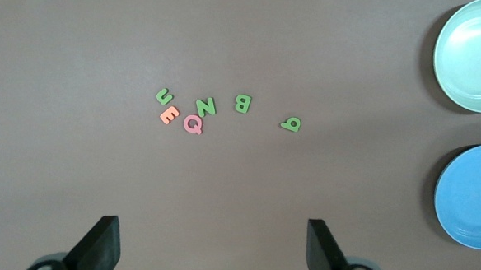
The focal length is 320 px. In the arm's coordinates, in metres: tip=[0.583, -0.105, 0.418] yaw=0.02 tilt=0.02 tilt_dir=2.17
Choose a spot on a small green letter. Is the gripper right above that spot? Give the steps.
Small green letter: at (243, 100)
Where the gripper would land: (231, 130)
Gap right in the picture ≈ 0.023 m
Gap up in the picture ≈ 0.057 m
Picture right, in the arm's axes = (cos(yaw), sin(yaw)) = (cos(0.02), sin(0.02)) = (1.000, 0.020)
Picture up, in the arm's axes = (-sin(yaw), cos(yaw)) = (-0.020, 1.000)
Move = gap right × picture right + gap up × picture up = 0.023 × (1.000, 0.020) + 0.057 × (-0.020, 1.000) = (0.022, 0.057) m
Goal = tip + move = (0.583, -0.105) + (0.022, 0.057) = (0.605, -0.048) m
Distance to move = √(0.022² + 0.057²) = 0.061 m
Lined up (within 0.02 m)? 0.061 ≥ 0.02, so no
